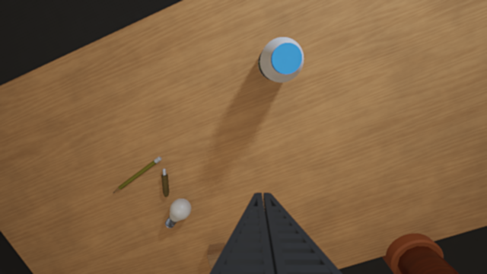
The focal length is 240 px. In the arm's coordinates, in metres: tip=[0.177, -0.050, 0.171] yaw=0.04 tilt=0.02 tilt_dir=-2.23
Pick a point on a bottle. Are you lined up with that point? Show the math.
Bottle: at (281, 60)
Going straight down, the gripper lands at: (254, 121)
Error right in the image ≈ 0.023 m
Error up in the image ≈ 0.086 m
Image right, in the arm's axes = (cos(yaw), sin(yaw)) = (cos(0.04), sin(0.04)) = (0.999, 0.040)
Image up, in the arm's axes = (-sin(yaw), cos(yaw)) = (-0.040, 0.999)
Move = error right × image right + error up × image up = 0.023 × (0.999, 0.040) + 0.086 × (-0.040, 0.999) = (0.020, 0.087) m
Goal = tip + move = (0.177, -0.050) + (0.020, 0.087) = (0.197, 0.037) m
Length of the move = √(0.020² + 0.087²) = 0.089 m
Lined up (within 0.02 m)? 0.089 ≥ 0.02, so no
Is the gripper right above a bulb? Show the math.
Bulb: at (178, 211)
Going straight down, the gripper lands at: (254, 121)
Error right in the image ≈ -0.123 m
Error up in the image ≈ -0.142 m
Image right, in the arm's axes = (cos(yaw), sin(yaw)) = (cos(0.04), sin(0.04)) = (0.999, 0.040)
Image up, in the arm's axes = (-sin(yaw), cos(yaw)) = (-0.040, 0.999)
Move = error right × image right + error up × image up = -0.123 × (0.999, 0.040) + (-0.142) × (-0.040, 0.999) = (-0.117, -0.147) m
Goal = tip + move = (0.177, -0.050) + (-0.117, -0.147) = (0.060, -0.197) m
Length of the move = √((-0.117)² + (-0.147)²) = 0.188 m
Lined up (within 0.02 m)? 0.188 ≥ 0.02, so no
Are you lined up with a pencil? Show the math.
Pencil: at (138, 173)
Going straight down, the gripper lands at: (254, 121)
Error right in the image ≈ -0.194 m
Error up in the image ≈ -0.087 m
Image right, in the arm's axes = (cos(yaw), sin(yaw)) = (cos(0.04), sin(0.04)) = (0.999, 0.040)
Image up, in the arm's axes = (-sin(yaw), cos(yaw)) = (-0.040, 0.999)
Move = error right × image right + error up × image up = -0.194 × (0.999, 0.040) + (-0.087) × (-0.040, 0.999) = (-0.190, -0.095) m
Goal = tip + move = (0.177, -0.050) + (-0.190, -0.095) = (-0.013, -0.145) m
Length of the move = √((-0.190)² + (-0.095)²) = 0.212 m
Lined up (within 0.02 m)? 0.212 ≥ 0.02, so no
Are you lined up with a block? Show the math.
Block: at (214, 253)
Going straight down, the gripper lands at: (254, 121)
Error right in the image ≈ -0.070 m
Error up in the image ≈ -0.229 m
Image right, in the arm's axes = (cos(yaw), sin(yaw)) = (cos(0.04), sin(0.04)) = (0.999, 0.040)
Image up, in the arm's axes = (-sin(yaw), cos(yaw)) = (-0.040, 0.999)
Move = error right × image right + error up × image up = -0.070 × (0.999, 0.040) + (-0.229) × (-0.040, 0.999) = (-0.061, -0.232) m
Goal = tip + move = (0.177, -0.050) + (-0.061, -0.232) = (0.116, -0.282) m
Length of the move = √((-0.061)² + (-0.232)²) = 0.240 m
Lined up (within 0.02 m)? 0.240 ≥ 0.02, so no
